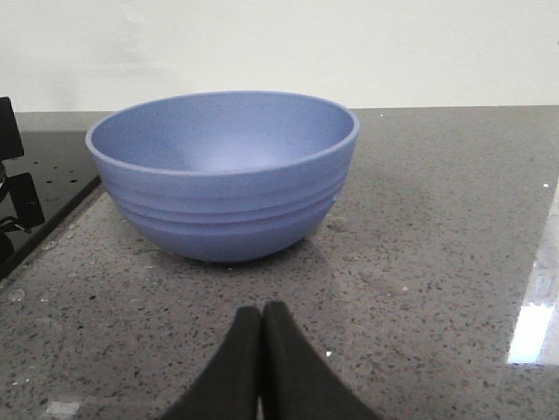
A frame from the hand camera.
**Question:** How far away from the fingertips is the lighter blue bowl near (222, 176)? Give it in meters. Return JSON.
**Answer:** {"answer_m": 0.089}

